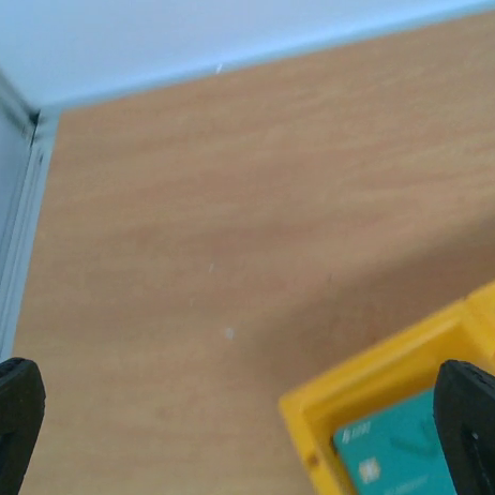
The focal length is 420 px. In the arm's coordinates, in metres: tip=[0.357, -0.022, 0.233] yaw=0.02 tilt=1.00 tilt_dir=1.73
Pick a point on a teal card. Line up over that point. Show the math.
Teal card: at (390, 449)
Spot straight below the gripper: (295, 438)
Error right in the image: about 0.053 m
Error up in the image: about -0.002 m
Image right, in the arm's axes = (cos(yaw), sin(yaw)) = (cos(0.02), sin(0.02)) = (1.000, 0.020)
Image up, in the arm's axes = (-sin(yaw), cos(yaw)) = (-0.020, 1.000)
Move = error right * image right + error up * image up = 0.053 * (1.000, 0.020) + (-0.002) * (-0.020, 1.000) = (0.053, -0.001) m
New position = tip + move = (0.357, -0.022) + (0.053, -0.001) = (0.410, -0.023) m
Distance to move = sqrt(0.053^2 + (-0.001)^2) = 0.053 m
Lined up already (within 0.02 m)? 0.053 >= 0.02, so no
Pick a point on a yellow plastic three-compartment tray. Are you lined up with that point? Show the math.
Yellow plastic three-compartment tray: at (473, 331)
Spot straight below the gripper: (295, 438)
Error right in the image: about 0.098 m
Error up in the image: about 0.051 m
Image right, in the arm's axes = (cos(yaw), sin(yaw)) = (cos(0.02), sin(0.02)) = (1.000, 0.020)
Image up, in the arm's axes = (-sin(yaw), cos(yaw)) = (-0.020, 1.000)
Move = error right * image right + error up * image up = 0.098 * (1.000, 0.020) + 0.051 * (-0.020, 1.000) = (0.097, 0.053) m
New position = tip + move = (0.357, -0.022) + (0.097, 0.053) = (0.454, 0.031) m
Distance to move = sqrt(0.097^2 + 0.053^2) = 0.111 m
Lined up (within 0.02 m)? 0.111 >= 0.02, so no
